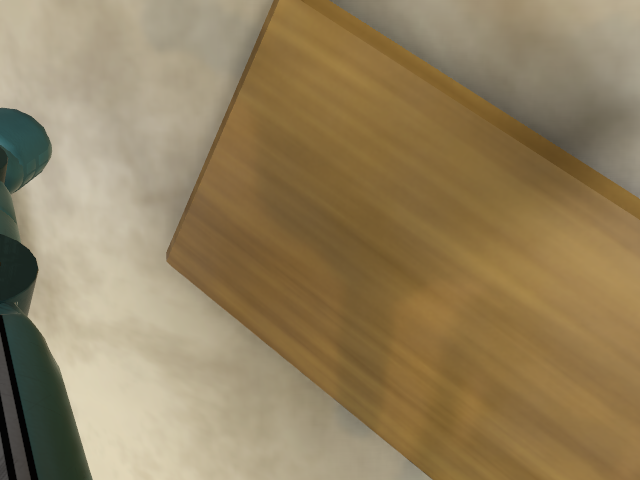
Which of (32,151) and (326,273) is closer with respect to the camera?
(32,151)

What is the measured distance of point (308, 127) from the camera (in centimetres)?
15.5

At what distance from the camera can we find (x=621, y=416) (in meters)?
0.142

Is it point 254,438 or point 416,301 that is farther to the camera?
point 254,438

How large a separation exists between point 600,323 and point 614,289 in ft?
0.041

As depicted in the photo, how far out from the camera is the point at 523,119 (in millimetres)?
142

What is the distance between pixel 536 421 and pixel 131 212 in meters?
0.213

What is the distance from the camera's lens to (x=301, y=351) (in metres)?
0.186

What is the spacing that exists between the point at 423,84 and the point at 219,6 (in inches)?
3.78

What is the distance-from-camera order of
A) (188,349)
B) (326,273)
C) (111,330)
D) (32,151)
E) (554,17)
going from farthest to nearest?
(111,330) → (188,349) → (326,273) → (554,17) → (32,151)

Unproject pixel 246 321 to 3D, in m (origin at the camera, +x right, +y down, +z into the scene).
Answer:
(-0.035, 0.038, 0.194)

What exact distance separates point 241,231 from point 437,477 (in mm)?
136

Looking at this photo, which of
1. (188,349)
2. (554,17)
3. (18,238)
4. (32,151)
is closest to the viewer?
(18,238)

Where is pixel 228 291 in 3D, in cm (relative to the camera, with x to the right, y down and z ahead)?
(-4.3, 2.4, 19.3)

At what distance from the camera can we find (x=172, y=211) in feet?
0.698

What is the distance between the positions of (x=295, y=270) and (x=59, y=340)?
0.208 metres

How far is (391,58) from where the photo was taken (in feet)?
0.451

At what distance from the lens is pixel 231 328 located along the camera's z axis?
0.722 ft

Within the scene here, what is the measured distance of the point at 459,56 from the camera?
14.4 cm

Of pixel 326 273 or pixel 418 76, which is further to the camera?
pixel 326 273

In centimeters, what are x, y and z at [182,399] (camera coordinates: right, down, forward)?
(-8.4, 9.8, 25.2)

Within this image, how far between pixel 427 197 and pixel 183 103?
0.399 feet

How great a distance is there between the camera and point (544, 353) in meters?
0.146
